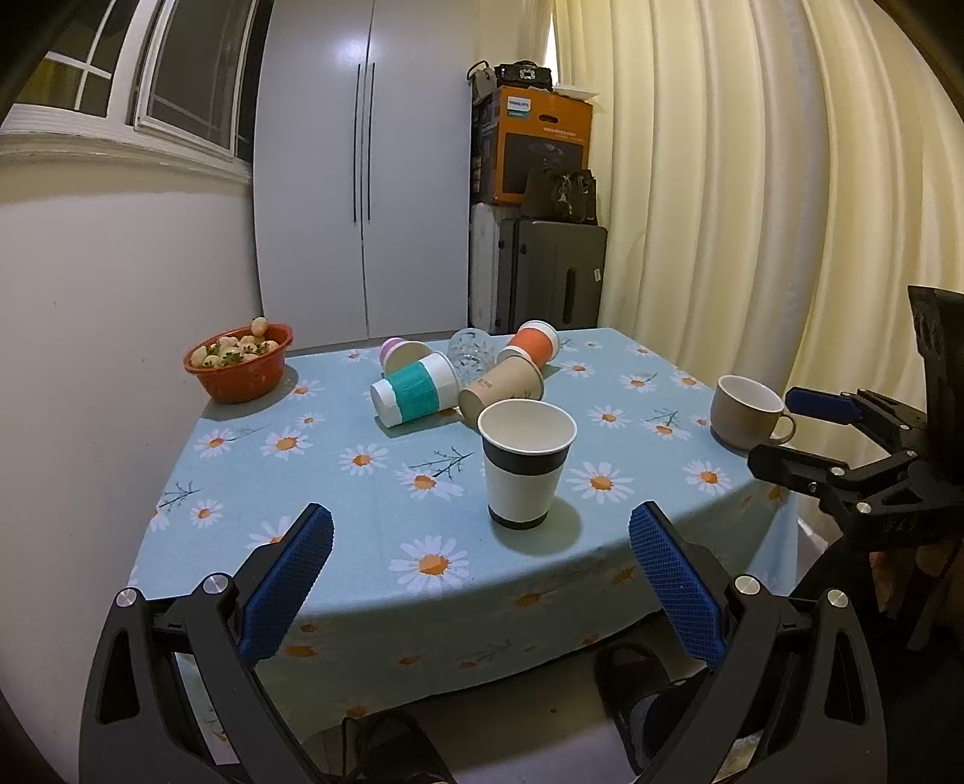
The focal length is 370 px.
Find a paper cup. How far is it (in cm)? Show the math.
Position in the image: (527, 436)
Endpoints: (494, 520), (536, 400)
Size in pixels = sqrt((536 - 494)^2 + (520 - 400)^2) = 127 px
Actual size ≈ 10.7 cm
Depth = focal length * actual size / size in pixels = 370 * 10.7 / 127 = 31.2 cm
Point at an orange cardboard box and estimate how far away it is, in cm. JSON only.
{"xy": [523, 129], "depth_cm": 120.1}
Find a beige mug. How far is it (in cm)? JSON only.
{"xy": [748, 409], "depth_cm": 36.0}
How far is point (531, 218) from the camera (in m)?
1.283
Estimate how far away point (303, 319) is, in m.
1.576
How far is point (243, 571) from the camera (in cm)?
7.0
